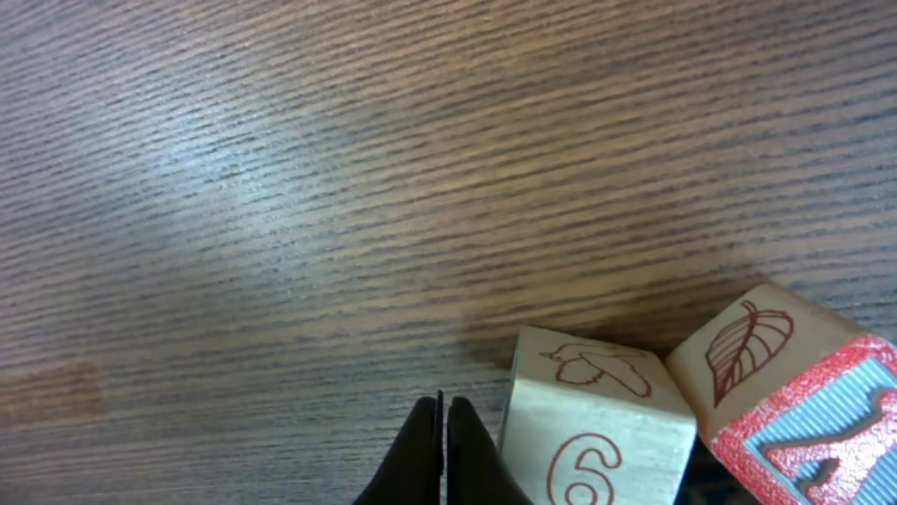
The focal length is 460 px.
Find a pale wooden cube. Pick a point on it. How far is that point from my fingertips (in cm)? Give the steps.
Where the fingertips would meet: pixel (443, 418), depth ≈ 9.5 cm
Pale wooden cube: pixel (599, 418), depth ≈ 7.5 cm
Forward = object depth − fingertip depth = 7.5 − 9.5 = -2.0 cm
Right of the fingertips ≈ 2.6 cm
Down from the fingertips ≈ -0.7 cm
Straight-line distance = √(forward² + right² + down²) = √((-2.0)² + 2.6² + (-0.7)²) = 3.4 cm
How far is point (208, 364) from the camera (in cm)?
12.7
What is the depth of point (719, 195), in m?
0.09
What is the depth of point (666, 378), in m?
0.09
